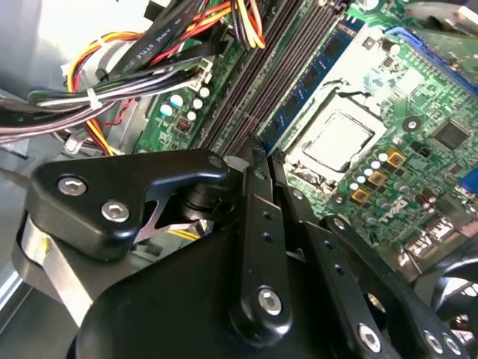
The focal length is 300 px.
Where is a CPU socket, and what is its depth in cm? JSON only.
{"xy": [342, 130], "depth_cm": 19.8}
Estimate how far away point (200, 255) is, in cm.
7.6
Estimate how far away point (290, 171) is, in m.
0.218
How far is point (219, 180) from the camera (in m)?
0.109
